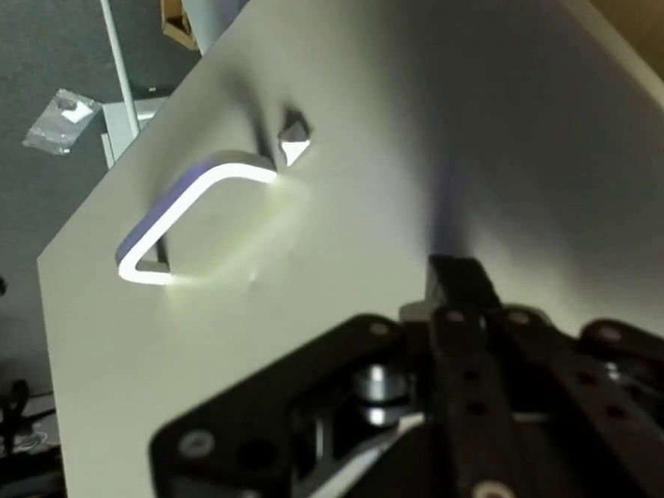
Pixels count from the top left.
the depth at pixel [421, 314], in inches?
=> 5.7 in
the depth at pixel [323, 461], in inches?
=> 4.2 in
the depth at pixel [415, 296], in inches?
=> 7.9 in
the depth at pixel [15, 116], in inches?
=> 64.3 in
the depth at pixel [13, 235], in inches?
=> 80.6 in
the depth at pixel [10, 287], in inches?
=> 89.6 in
